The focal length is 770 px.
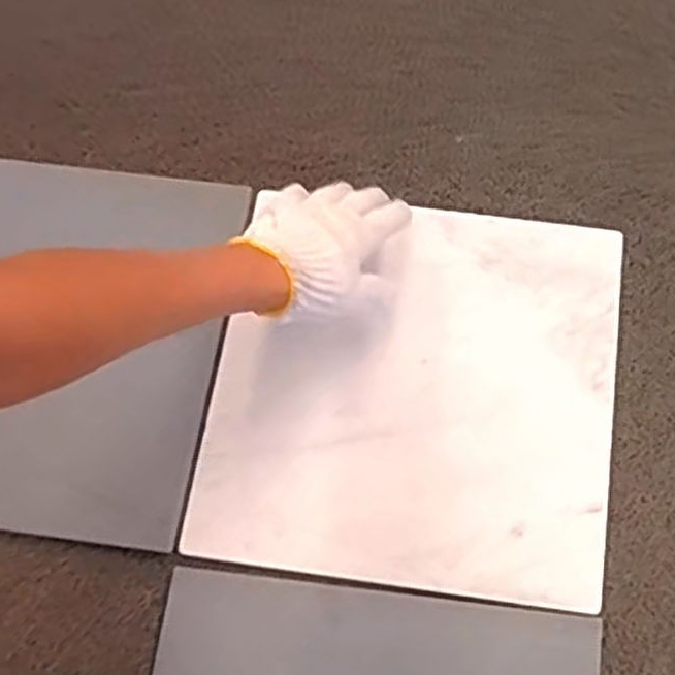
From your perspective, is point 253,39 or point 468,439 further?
point 253,39

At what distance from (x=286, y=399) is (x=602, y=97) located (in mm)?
389

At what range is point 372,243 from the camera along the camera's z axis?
555 millimetres

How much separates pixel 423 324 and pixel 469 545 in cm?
17.3

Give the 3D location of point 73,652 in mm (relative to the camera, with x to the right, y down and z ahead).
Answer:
(-186, 225, 546)

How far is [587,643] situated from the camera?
1.644ft

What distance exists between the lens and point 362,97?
0.71 metres

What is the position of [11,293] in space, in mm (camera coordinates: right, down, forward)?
(-127, -16, 316)

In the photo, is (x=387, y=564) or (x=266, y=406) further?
(x=266, y=406)

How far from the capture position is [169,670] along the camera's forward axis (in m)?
0.53

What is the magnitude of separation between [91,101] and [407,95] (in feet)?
0.94

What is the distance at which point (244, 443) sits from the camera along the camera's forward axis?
1.924 ft

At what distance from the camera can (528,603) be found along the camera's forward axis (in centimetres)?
51.9

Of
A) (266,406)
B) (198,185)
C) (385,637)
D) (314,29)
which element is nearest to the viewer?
(385,637)

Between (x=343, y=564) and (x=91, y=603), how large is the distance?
0.18 m

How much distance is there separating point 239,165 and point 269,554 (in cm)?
33.9

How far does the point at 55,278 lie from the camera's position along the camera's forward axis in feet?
1.10

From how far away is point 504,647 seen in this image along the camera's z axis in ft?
1.68

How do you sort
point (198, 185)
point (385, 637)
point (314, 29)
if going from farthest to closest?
1. point (314, 29)
2. point (198, 185)
3. point (385, 637)

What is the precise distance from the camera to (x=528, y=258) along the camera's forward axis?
62.0cm

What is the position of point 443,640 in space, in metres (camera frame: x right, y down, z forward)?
(0.075, 0.214, 0.521)

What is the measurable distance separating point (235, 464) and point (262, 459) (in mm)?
20

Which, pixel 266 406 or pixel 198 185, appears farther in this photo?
pixel 198 185
